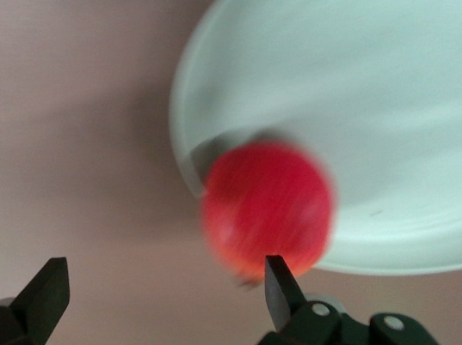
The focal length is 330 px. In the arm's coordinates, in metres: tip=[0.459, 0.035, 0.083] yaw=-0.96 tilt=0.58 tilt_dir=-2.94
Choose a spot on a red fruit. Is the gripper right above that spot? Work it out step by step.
Red fruit: at (267, 203)
Going straight down, the gripper lands at: (201, 159)
Offset right in the picture ≈ 0.045 m
Offset up in the picture ≈ 0.019 m (measured parallel to the ground, though from here the point appears below the landing spot)
Picture right, in the arm's axes = (cos(yaw), sin(yaw)) = (cos(-0.96), sin(-0.96)) = (0.574, -0.819)
Picture up, in the arm's axes = (-sin(yaw), cos(yaw)) = (0.819, 0.574)
Move = offset right · picture right + offset up · picture up = 0.045 · (0.574, -0.819) + 0.019 · (0.819, 0.574) = (0.041, -0.026) m
Goal = tip + move = (0.459, 0.035) + (0.041, -0.026) = (0.500, 0.009) m
Distance to move = √(0.041² + (-0.026)²) = 0.049 m
Lined up (within 0.02 m)? 0.049 ≥ 0.02, so no
